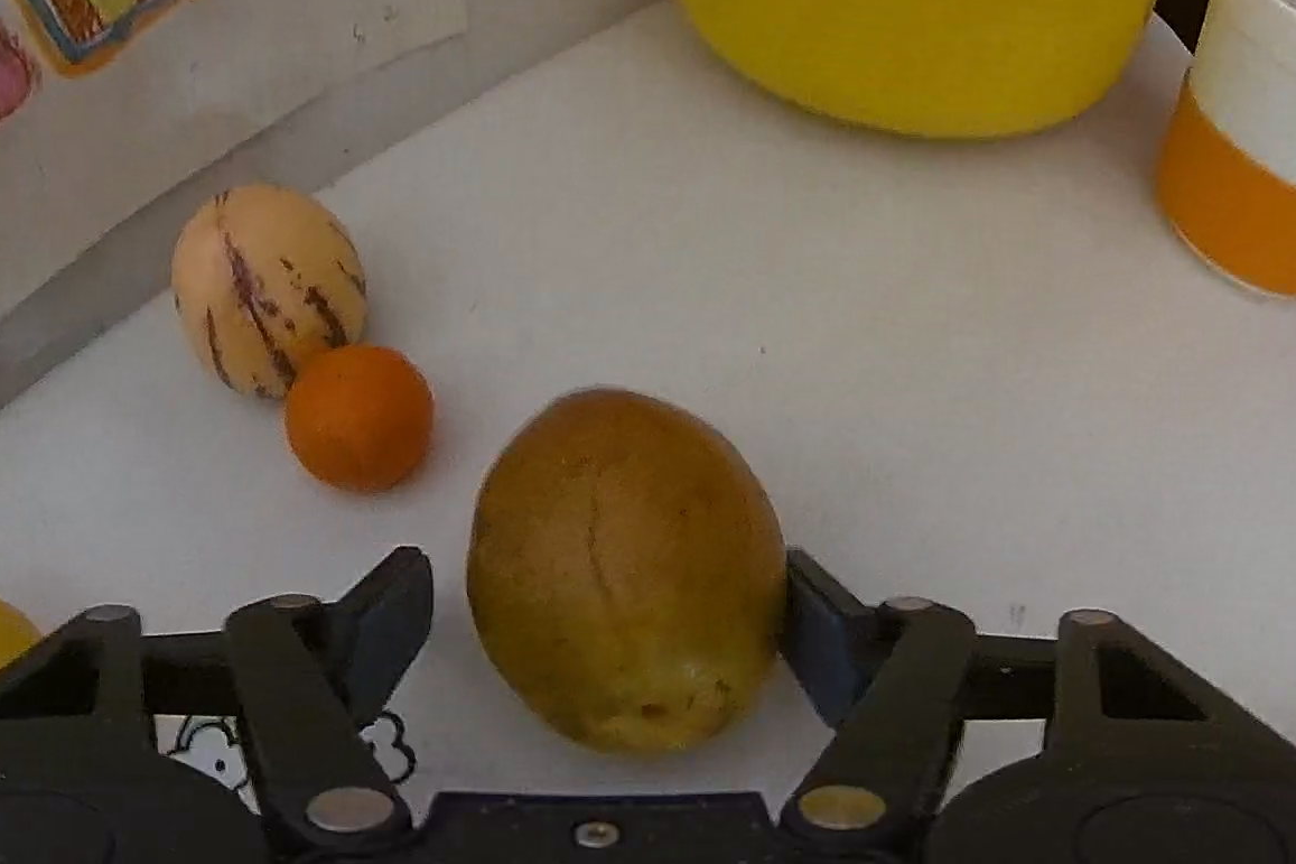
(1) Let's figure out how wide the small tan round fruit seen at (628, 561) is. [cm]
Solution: 4.8 cm
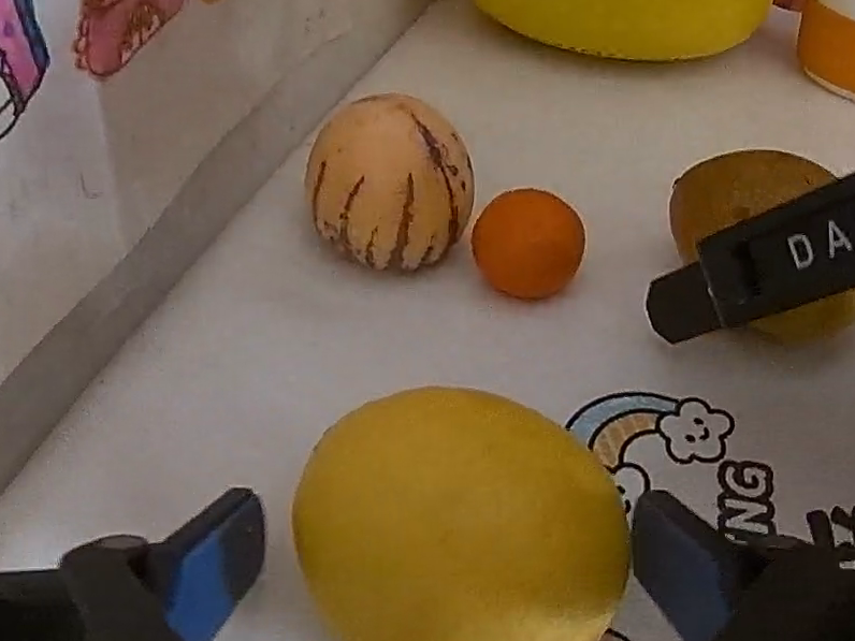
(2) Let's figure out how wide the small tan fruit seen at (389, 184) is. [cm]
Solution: 4.9 cm
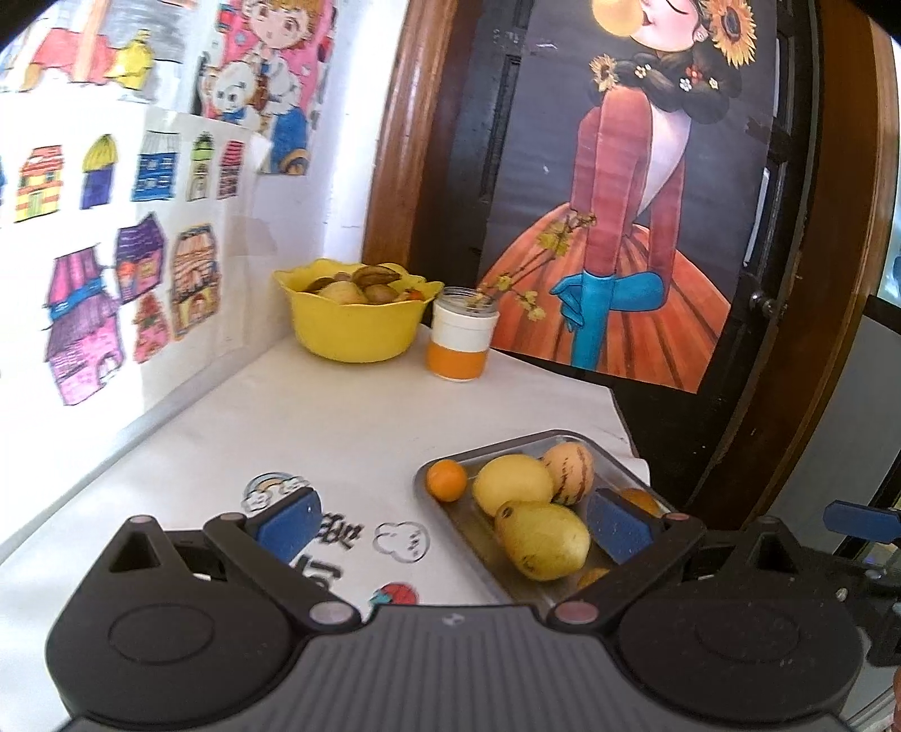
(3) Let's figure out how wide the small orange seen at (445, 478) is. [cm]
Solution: 3.3 cm
